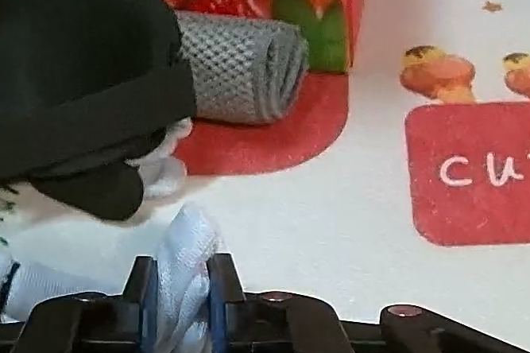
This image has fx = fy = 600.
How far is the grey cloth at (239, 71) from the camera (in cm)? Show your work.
Physical size ≈ 4.4 cm
Edges: (234, 123), (245, 18)
Size in the image = √((245 - 234)² + (123 - 18)²) = 106 px
Depth = focal length · physical size / size in the image = 600 · 4.4 / 106 = 24.9 cm
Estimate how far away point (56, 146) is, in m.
0.227
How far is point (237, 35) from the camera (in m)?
0.238
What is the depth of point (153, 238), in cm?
22.1
